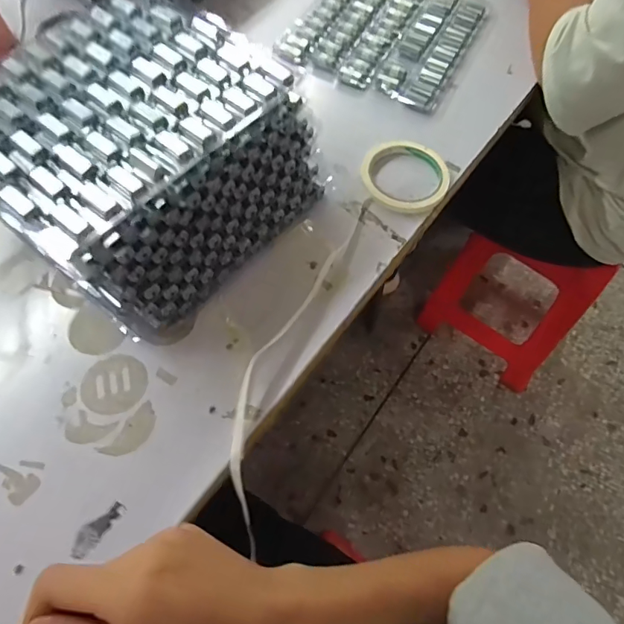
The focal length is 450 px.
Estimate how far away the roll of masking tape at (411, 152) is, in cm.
50.3
